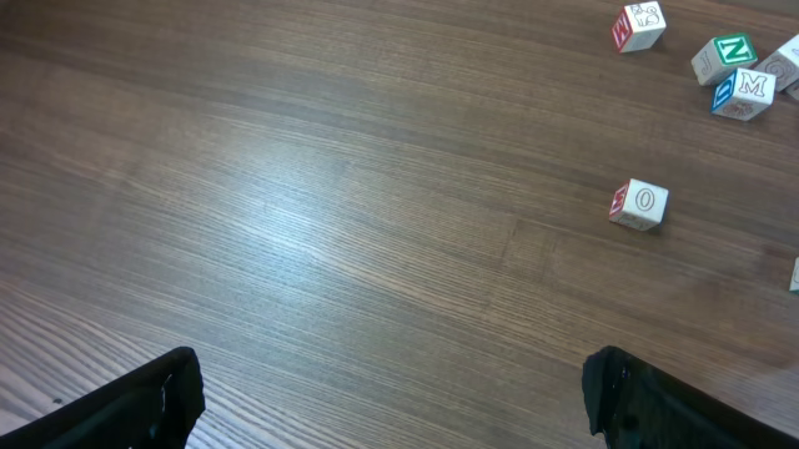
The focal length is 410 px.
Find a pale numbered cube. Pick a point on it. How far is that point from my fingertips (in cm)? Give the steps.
Where the fingertips would meet: pixel (396, 369), depth: about 9.5 cm
Pale numbered cube: pixel (744, 91), depth: about 35.3 cm
Forward = object depth - fingertip depth = 35.3 - 9.5 = 25.8 cm
Right of the fingertips: about 30.4 cm
Down from the fingertips: about -15.2 cm
Straight-line distance = sqrt(forward^2 + right^2 + down^2) = sqrt(25.8^2 + 30.4^2 + (-15.2)^2) = 42.7 cm
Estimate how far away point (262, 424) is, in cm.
32.9
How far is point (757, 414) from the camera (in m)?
0.310
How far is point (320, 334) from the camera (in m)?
0.346
